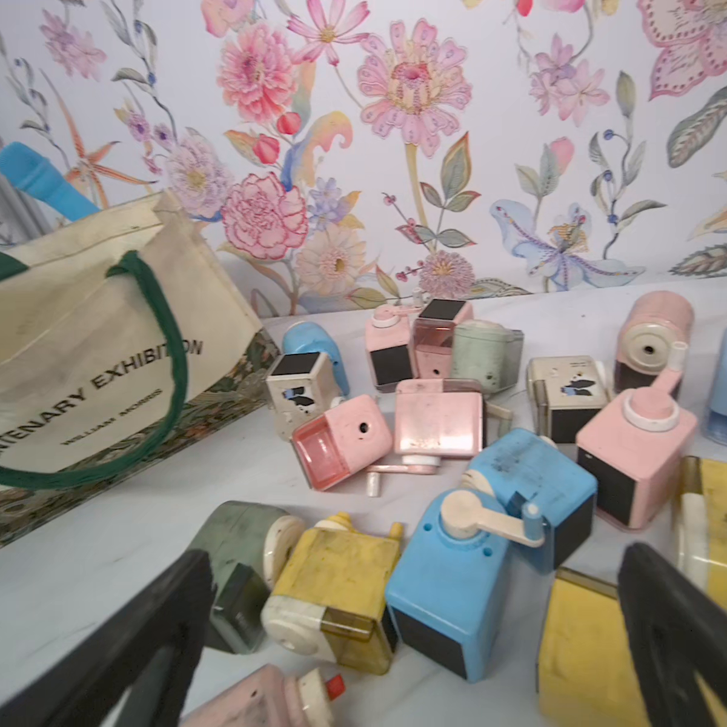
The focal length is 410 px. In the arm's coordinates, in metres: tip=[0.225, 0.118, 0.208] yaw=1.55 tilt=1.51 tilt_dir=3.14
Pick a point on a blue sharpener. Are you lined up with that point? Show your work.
Blue sharpener: at (444, 585)
Going straight down, the gripper lands: below the picture
Offset right in the picture ≈ -0.008 m
Offset up in the picture ≈ 0.080 m
Picture right, in the arm's axes = (cos(yaw), sin(yaw)) = (cos(1.55), sin(1.55)) = (0.021, 1.000)
Picture up, in the arm's axes = (-sin(yaw), cos(yaw)) = (-1.000, 0.021)
Move = offset right × picture right + offset up × picture up = -0.008 × (0.021, 1.000) + 0.080 × (-1.000, 0.021) = (-0.080, -0.006) m
New position = tip + move = (0.225, 0.118) + (-0.080, -0.006) = (0.145, 0.112) m
Length of the move = √((-0.080)² + (-0.006)²) = 0.080 m
Lined up (within 0.02 m)? 0.080 ≥ 0.02, so no
